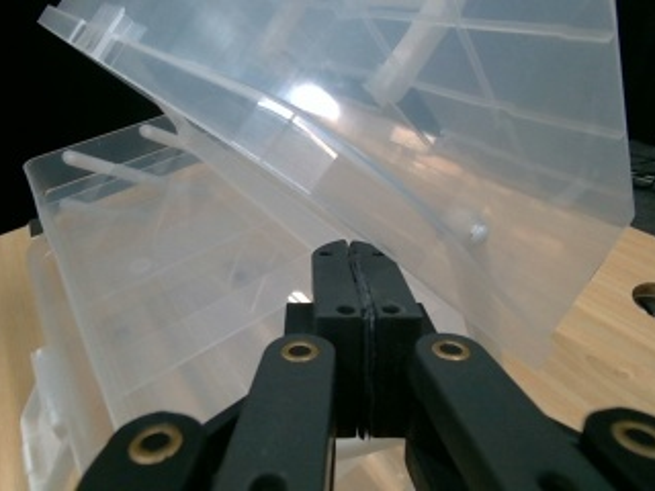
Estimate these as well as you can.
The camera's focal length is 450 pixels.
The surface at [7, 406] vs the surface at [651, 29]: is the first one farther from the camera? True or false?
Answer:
false
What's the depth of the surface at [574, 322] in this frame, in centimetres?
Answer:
Measured from the camera, the surface at [574, 322] is 36.9 cm away.
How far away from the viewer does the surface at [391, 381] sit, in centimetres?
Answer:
In camera coordinates, the surface at [391, 381] has a depth of 7.8 cm.
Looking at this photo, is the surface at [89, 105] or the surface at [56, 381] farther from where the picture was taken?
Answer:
For the surface at [89, 105] versus the surface at [56, 381], the deeper object is the surface at [89, 105].
